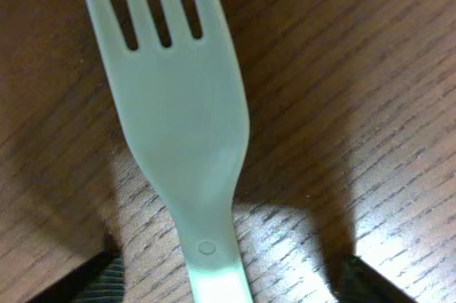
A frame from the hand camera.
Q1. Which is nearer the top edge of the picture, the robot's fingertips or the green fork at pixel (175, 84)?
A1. The green fork at pixel (175, 84)

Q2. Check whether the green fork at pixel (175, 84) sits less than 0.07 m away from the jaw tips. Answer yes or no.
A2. Yes

